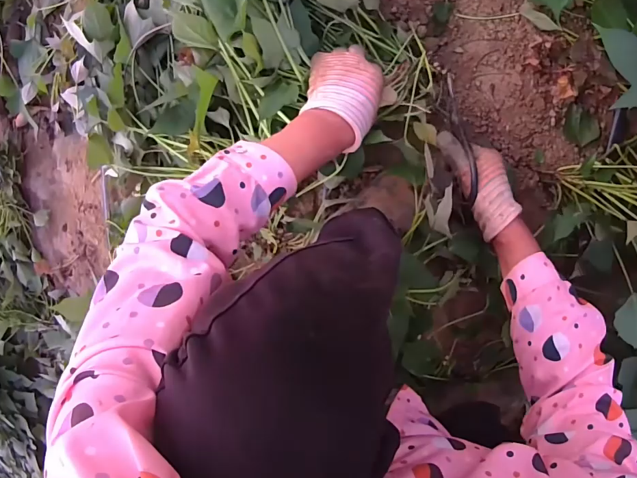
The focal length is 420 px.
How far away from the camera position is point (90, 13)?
50.2 cm

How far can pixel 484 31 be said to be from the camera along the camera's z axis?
47.7 cm

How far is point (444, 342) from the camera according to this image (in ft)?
1.929

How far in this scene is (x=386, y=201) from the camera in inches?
21.53

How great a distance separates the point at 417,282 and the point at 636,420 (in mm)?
400

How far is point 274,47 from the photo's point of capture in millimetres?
454

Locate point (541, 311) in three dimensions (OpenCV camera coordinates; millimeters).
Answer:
(234, 82, 399)

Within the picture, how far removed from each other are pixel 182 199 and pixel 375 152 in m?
0.302

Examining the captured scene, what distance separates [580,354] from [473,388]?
0.276m

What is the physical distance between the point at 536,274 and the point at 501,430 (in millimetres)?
276

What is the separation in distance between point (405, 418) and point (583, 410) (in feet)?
0.702

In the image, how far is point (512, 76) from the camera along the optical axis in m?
0.483

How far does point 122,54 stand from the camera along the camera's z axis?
52.6 cm

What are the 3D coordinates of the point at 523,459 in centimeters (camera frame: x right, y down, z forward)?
(14.7, 16.7, 25.3)

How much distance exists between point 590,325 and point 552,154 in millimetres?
238

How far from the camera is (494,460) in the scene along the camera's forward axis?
0.253 metres

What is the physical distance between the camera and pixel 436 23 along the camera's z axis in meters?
0.496

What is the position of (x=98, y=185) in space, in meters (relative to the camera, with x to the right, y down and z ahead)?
(-0.460, -0.103, 0.789)
